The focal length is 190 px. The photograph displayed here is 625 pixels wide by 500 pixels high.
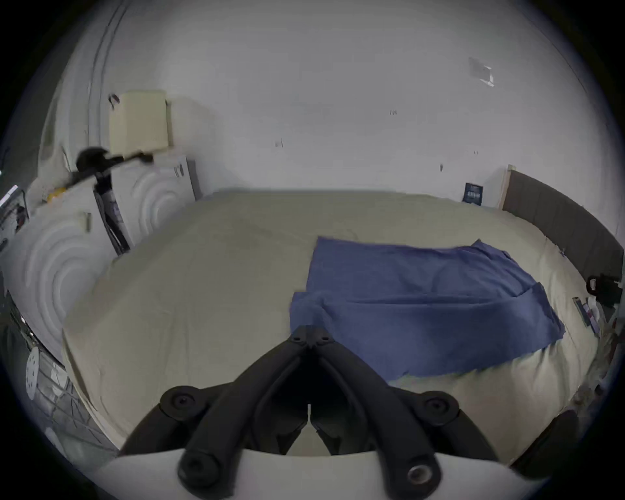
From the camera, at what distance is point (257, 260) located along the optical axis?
0.386 meters

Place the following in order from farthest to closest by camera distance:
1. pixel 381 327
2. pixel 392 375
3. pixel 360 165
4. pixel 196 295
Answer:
pixel 360 165
pixel 196 295
pixel 381 327
pixel 392 375

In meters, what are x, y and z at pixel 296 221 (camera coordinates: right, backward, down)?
(-0.049, -0.553, -0.088)

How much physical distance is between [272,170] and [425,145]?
0.907 metres

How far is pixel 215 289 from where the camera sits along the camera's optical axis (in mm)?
312

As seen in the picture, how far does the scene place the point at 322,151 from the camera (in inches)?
36.12

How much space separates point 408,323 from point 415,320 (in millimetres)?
13

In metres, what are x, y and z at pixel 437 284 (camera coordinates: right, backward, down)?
(0.228, -0.287, 0.061)

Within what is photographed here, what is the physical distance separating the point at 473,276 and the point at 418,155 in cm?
85.4

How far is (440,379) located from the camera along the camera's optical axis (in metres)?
0.156

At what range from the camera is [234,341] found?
0.223 m

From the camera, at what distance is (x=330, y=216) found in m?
0.587

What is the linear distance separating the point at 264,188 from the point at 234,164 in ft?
0.834

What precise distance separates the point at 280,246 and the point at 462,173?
119.5cm

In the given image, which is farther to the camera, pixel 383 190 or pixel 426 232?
pixel 383 190

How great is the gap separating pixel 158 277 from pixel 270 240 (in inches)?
12.00

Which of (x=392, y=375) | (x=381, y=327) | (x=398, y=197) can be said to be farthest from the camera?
(x=398, y=197)

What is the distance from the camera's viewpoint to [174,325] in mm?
236

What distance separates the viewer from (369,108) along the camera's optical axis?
75.9 centimetres

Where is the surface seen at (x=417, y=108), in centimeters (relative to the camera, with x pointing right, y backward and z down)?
(57.4, -70.6, -78.3)

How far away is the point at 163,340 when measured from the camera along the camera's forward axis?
0.684ft

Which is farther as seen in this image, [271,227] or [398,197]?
[398,197]

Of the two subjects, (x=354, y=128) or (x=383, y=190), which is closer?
(x=354, y=128)
